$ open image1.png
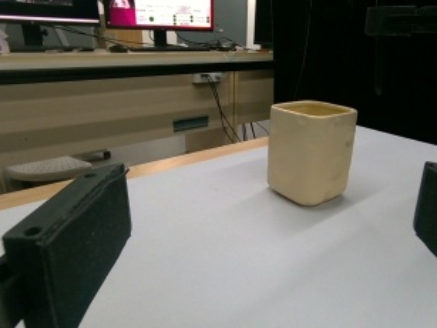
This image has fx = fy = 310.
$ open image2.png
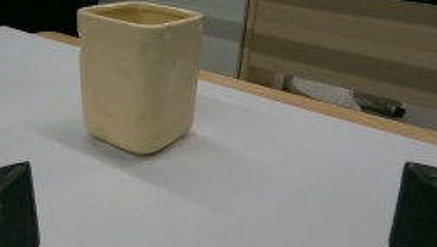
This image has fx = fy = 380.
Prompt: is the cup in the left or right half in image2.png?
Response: Left

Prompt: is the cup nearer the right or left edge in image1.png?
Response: Right

